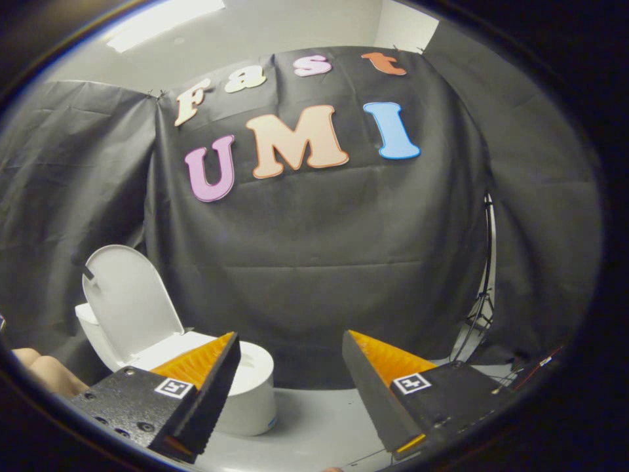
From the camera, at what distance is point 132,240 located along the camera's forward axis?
508 millimetres

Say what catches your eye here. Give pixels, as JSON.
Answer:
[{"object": "person", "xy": [47, 373]}, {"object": "bright light strip", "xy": [165, 23]}, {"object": "thin black stand", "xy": [483, 309]}, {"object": "pale ceiling", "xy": [276, 33]}]

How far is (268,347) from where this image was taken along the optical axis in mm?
521

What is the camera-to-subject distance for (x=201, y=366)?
0.250 ft

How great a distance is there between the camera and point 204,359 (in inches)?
3.32
